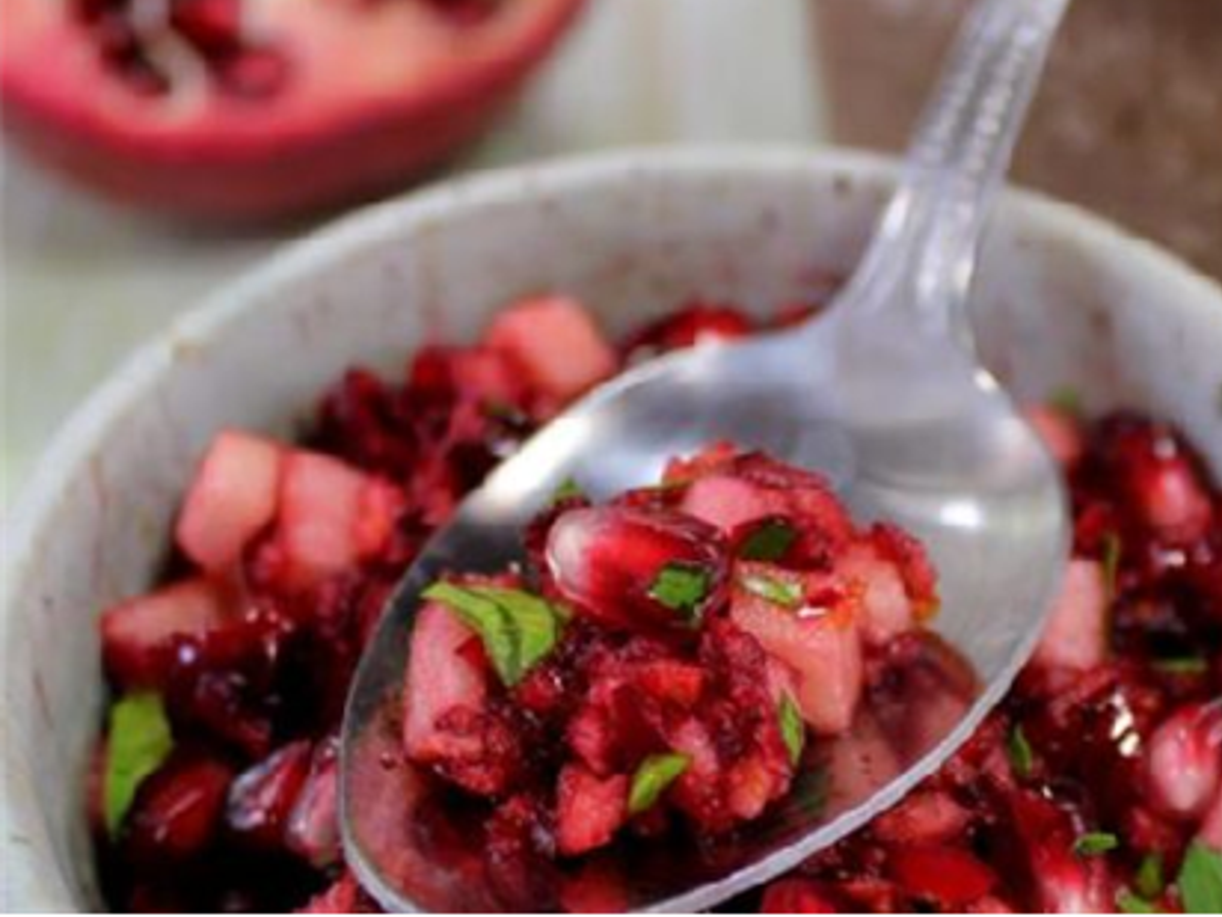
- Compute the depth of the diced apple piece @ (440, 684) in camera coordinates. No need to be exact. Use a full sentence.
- From the lens, the diced apple piece @ (440, 684) is about 209 mm away.
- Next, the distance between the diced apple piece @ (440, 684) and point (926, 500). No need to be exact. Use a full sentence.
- The diced apple piece @ (440, 684) and point (926, 500) sit about 38 mm from each other.
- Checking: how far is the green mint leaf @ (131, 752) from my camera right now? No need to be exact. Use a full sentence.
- The depth at the green mint leaf @ (131, 752) is 224 mm.
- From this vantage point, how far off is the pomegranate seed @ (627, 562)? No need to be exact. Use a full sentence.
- The depth at the pomegranate seed @ (627, 562) is 206 mm.
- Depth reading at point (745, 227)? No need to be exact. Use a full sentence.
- The camera sees point (745, 227) at a depth of 251 mm.
